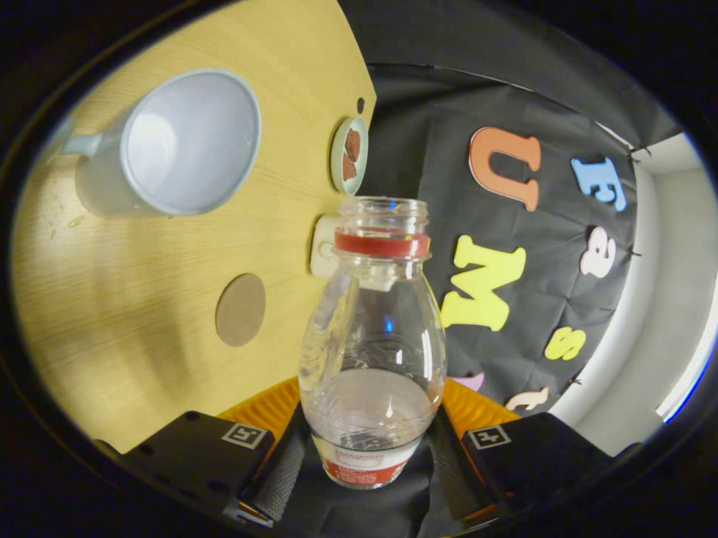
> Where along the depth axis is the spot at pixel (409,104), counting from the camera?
Around 672 mm.
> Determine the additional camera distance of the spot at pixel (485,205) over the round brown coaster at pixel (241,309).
Roughly 465 mm farther from the camera.
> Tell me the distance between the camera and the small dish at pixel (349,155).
Around 498 mm.
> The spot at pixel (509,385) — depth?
866 mm, roughly.
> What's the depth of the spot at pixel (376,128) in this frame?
It's roughly 706 mm from the lens.
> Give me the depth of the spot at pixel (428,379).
Estimated at 80 mm.
